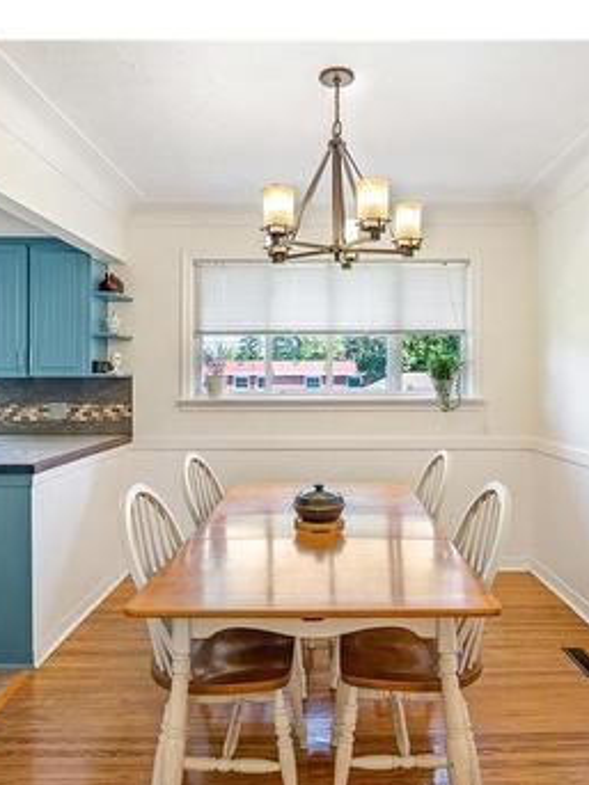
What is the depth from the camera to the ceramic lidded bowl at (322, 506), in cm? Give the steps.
Opposite edges: (293, 503), (344, 503)
True size across the view ~ 17.8 cm
Size in pixels = 344 - 293 = 51 px
Focal length ~ 650 px
Distance from the camera = focal length * true size / size in pixels = 650 * 17.8 / 51 = 226.9 cm
